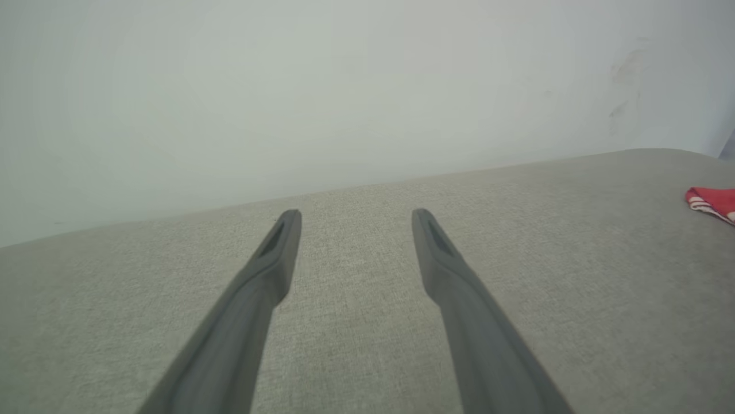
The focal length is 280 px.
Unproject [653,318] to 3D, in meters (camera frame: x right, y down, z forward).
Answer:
(0.182, 0.077, 0.168)

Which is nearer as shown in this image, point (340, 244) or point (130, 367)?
point (130, 367)

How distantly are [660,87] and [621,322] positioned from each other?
0.732 metres

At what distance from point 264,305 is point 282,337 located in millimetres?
116

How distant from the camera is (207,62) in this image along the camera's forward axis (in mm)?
392

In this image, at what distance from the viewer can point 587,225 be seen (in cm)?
25.4

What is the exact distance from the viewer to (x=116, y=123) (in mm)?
401

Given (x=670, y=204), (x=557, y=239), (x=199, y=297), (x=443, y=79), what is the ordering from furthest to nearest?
(x=443, y=79), (x=670, y=204), (x=557, y=239), (x=199, y=297)

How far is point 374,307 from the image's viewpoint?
0.615 feet

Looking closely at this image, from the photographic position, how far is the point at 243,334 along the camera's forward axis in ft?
0.210

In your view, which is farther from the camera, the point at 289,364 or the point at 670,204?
the point at 670,204

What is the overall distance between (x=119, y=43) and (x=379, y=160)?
417 mm

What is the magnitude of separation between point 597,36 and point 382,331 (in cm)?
66.2

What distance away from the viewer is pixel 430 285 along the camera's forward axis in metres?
0.083

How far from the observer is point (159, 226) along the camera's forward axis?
1.006 ft

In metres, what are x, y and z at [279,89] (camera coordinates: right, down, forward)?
(-0.135, -0.165, 0.430)

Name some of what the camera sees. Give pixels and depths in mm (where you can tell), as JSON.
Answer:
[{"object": "pale wall", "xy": [344, 86], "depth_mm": 450}, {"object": "garment", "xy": [715, 202]}]

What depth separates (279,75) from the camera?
0.421 m
